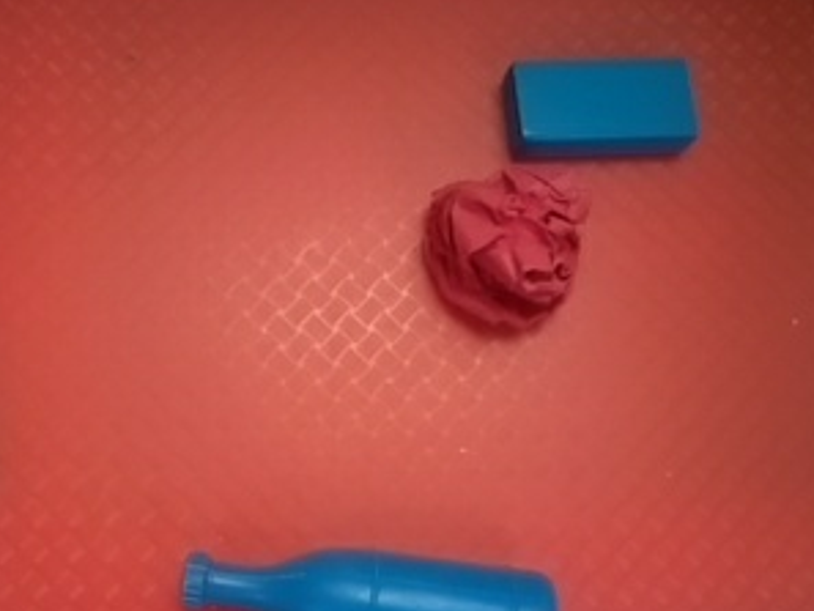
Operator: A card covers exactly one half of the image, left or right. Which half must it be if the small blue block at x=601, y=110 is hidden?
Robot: Right
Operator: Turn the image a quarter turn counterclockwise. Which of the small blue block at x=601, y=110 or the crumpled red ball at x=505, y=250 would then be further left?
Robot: The small blue block
